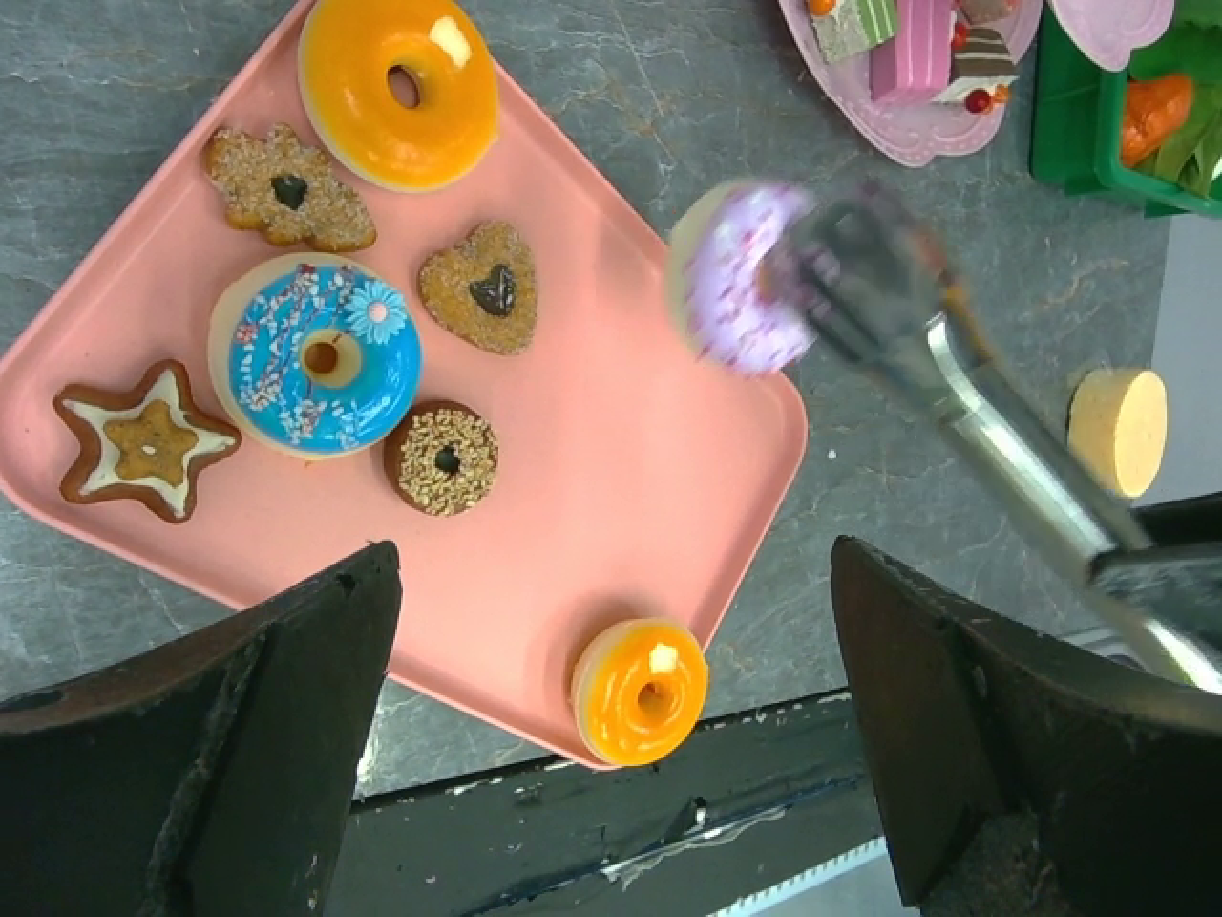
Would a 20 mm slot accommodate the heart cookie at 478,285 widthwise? No
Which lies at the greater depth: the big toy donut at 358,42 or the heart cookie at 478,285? The heart cookie
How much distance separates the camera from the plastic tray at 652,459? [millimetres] 367 mm
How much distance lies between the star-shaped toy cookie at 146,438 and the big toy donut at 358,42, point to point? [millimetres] 141 mm
